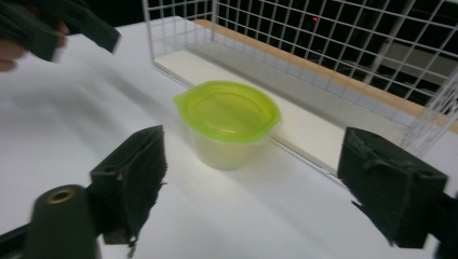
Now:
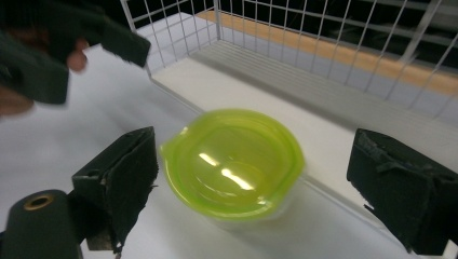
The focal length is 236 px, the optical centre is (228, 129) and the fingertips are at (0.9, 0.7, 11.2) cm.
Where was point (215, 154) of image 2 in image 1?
[215, 108]
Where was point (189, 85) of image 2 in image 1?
[187, 69]
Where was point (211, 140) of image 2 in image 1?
[212, 99]
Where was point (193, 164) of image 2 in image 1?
[199, 111]
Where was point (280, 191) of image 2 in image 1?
[261, 130]
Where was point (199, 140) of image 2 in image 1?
[203, 97]
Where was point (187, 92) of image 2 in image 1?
[185, 74]
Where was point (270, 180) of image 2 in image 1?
[254, 127]
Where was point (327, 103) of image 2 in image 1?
[298, 94]
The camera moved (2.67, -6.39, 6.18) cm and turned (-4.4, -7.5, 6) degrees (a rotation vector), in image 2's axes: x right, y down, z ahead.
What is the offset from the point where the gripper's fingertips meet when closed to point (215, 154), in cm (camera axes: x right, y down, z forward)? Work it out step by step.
In image 1: (215, 108)
Lens distortion: small
With the camera's turn undone = (215, 108) rotated by (4.4, 7.5, -6) degrees = (243, 89)
Parallax in y = 89 − 154 = -65 px
Pixels from centre = 89 − 129 = -40 px
Depth = (focal length × move down − pixels from centre × move ahead) / parallax = (236 × (-6.39) − (-40) × 6.18) / (-65) = (-1508.04 − (-247.2)) / (-65) = -1260.84 / (-65) = 19.4 cm
Right of the camera = (x − centre x) × depth / focal length = (215 − 228) × 19.4 / 236 = -1.1 cm
Down from the camera = (y − centre y) × depth / focal length = (154 − 129) × 19.4 / 236 = 2.1 cm
From the fingertips = (right, down, depth) − fingertips = (-1.1, 2.1, 19.4) − (0.9, 0.7, 11.2) = (-2.0, 1.4, 8.2) cm
Between the fingers? no
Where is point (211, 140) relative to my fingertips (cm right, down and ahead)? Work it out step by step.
In image 1: (212, 99)
Lens distortion: small
With the camera's turn undone = (212, 99) rotated by (4.4, 7.5, -6) degrees = (239, 81)
Parallax in y = 81 − 140 = -59 px
Pixels from centre = 81 − 129 = -48 px
Depth = (focal length × move down − pixels from centre × move ahead) / parallax = (236 × (-6.39) − (-48) × 6.18) / (-59) = (-1508.04 − (-296.64)) / (-59) = -1211.4 / (-59) = 20.5 cm
Right of the camera = (x − centre x) × depth / focal length = (211 − 228) × 20.5 / 236 = -1.5 cm
Down from the camera = (y − centre y) × depth / focal length = (140 − 129) × 20.5 / 236 = 1.0 cm
From the fingertips = (right, down, depth) − fingertips = (-1.5, 1.0, 20.5) − (0.9, 0.7, 11.2) = (-2.4, 0.3, 9.3) cm
Between the fingers? no
